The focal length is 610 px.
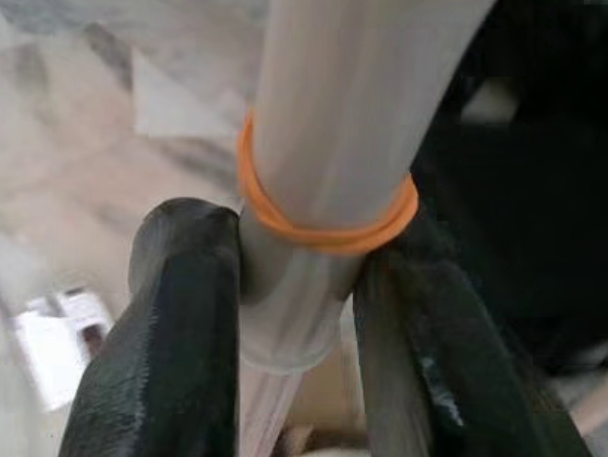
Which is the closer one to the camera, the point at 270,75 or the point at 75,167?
the point at 270,75

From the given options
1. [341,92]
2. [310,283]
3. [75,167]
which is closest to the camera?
[341,92]

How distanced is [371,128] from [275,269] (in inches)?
1.15

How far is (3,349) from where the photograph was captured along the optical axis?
802 millimetres

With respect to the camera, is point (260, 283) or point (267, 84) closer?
point (267, 84)

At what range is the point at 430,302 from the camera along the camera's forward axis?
68 mm

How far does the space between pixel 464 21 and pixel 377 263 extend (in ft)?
0.103

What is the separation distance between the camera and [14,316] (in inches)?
32.74

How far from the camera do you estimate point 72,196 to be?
97.6 centimetres

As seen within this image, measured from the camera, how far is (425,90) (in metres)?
0.065

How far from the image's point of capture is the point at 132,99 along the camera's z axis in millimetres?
1157

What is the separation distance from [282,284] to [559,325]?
37.27 inches

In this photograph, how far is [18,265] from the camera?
0.875 meters

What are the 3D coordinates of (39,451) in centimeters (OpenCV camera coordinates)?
(-33.0, 27.8, 74.9)

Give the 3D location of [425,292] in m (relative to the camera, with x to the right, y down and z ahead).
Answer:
(0.013, 0.007, 0.070)

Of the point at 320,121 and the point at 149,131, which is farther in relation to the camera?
the point at 149,131

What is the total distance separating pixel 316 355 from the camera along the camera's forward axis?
114mm

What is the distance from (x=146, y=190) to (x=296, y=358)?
968 mm

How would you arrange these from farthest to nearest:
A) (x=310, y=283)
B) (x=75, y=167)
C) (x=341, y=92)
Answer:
(x=75, y=167)
(x=310, y=283)
(x=341, y=92)

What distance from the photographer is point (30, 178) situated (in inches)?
38.07

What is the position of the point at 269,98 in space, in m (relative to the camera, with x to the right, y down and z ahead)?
(-0.004, -0.014, 0.067)
